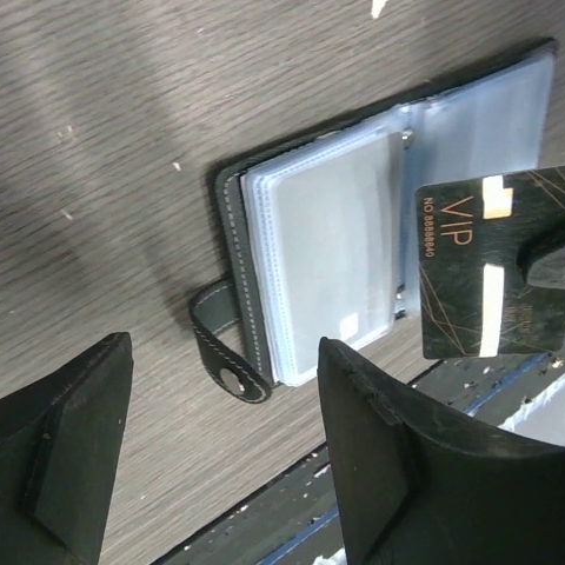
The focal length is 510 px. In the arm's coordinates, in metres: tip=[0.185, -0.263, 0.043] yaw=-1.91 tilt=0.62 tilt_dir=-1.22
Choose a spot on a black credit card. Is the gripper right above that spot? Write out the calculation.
Black credit card: pixel (490, 317)
Going straight down, the gripper lands at: (208, 332)
Error right in the picture ≈ 0.111 m
Error up in the picture ≈ -0.016 m (measured in the arm's xy plane; from this camera angle, the point appears above the landing spot)
Picture right, in the arm's axes = (cos(yaw), sin(yaw)) = (cos(-1.91), sin(-1.91)) = (-0.333, -0.943)
Picture up, in the arm's axes = (-sin(yaw), cos(yaw)) = (0.943, -0.333)
Move = error right · picture right + error up · picture up = 0.111 · (-0.333, -0.943) + (-0.016) · (0.943, -0.333) = (-0.052, -0.099) m
Target = tip + move = (0.185, -0.263) + (-0.052, -0.099) = (0.133, -0.362) m
Distance to move = √((-0.052)² + (-0.099)²) = 0.112 m
Lined up (within 0.02 m)? 0.112 ≥ 0.02, so no
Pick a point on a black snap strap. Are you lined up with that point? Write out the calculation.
Black snap strap: pixel (233, 373)
Going straight down, the gripper lands at: (208, 332)
Error right in the picture ≈ 0.004 m
Error up in the picture ≈ -0.010 m
Picture right, in the arm's axes = (cos(yaw), sin(yaw)) = (cos(-1.91), sin(-1.91)) = (-0.333, -0.943)
Picture up, in the arm's axes = (-sin(yaw), cos(yaw)) = (0.943, -0.333)
Move = error right · picture right + error up · picture up = 0.004 · (-0.333, -0.943) + (-0.010) · (0.943, -0.333) = (-0.011, 0.000) m
Target = tip + move = (0.185, -0.263) + (-0.011, 0.000) = (0.174, -0.263) m
Distance to move = √((-0.011)² + 0.000²) = 0.011 m
Lined up (within 0.02 m)? 0.011 < 0.02, so yes
